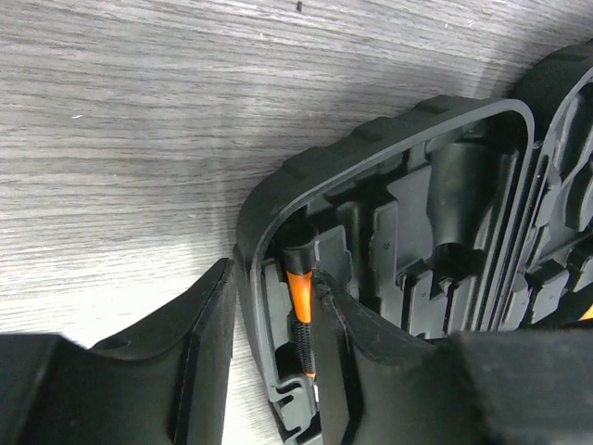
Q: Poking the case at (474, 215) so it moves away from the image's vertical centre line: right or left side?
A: Left.
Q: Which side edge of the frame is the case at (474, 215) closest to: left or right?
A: Right.
